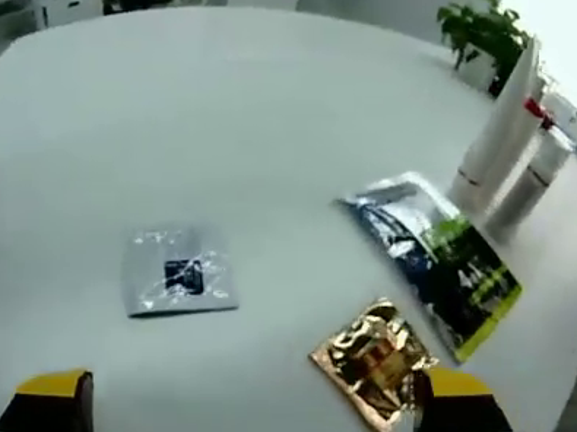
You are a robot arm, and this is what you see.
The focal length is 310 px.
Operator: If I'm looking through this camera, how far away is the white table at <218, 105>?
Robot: It's roughly 0.319 m from the lens.
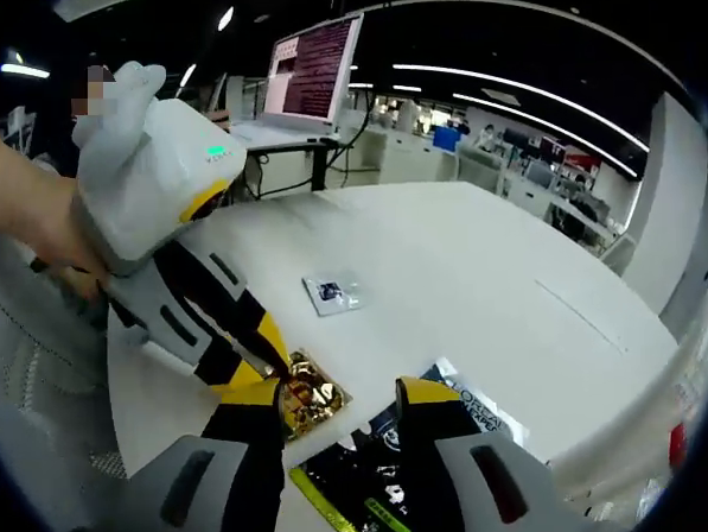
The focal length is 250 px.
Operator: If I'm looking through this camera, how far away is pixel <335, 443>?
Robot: It's roughly 0.138 m from the lens.
